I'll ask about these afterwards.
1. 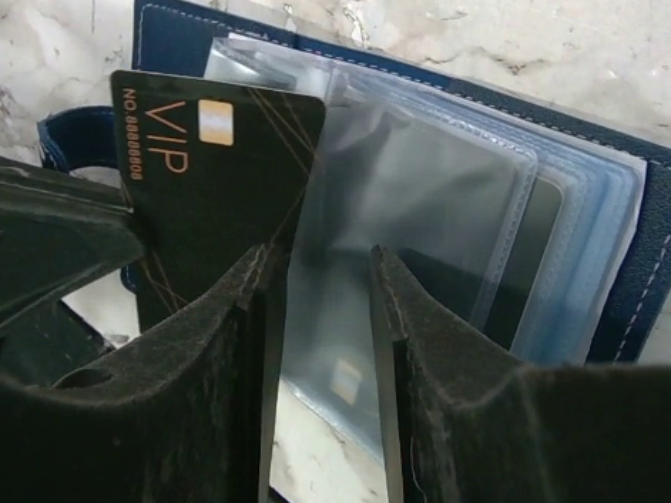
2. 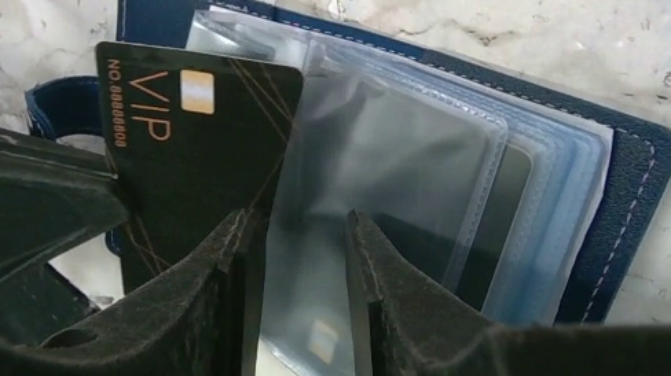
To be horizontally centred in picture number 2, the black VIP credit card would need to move right.
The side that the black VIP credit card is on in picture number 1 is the left.
